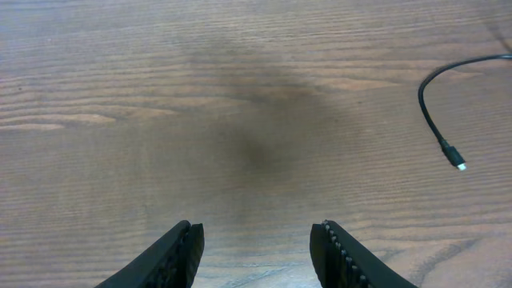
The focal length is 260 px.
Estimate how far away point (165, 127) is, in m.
0.30
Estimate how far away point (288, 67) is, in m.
0.32
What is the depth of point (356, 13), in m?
0.35
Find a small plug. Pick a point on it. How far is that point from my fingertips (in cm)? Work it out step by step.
Where the fingertips would meet: at (255, 236), depth ~ 9.5 cm
Small plug: at (456, 159), depth ~ 28.1 cm
Ahead = object depth - fingertip depth = 28.1 - 9.5 = 18.6 cm
Right of the fingertips ~ 21.8 cm
Down from the fingertips ~ -1.7 cm
Straight-line distance = sqrt(ahead**2 + right**2 + down**2) = sqrt(18.6**2 + 21.8**2 + (-1.7)**2) = 28.7 cm
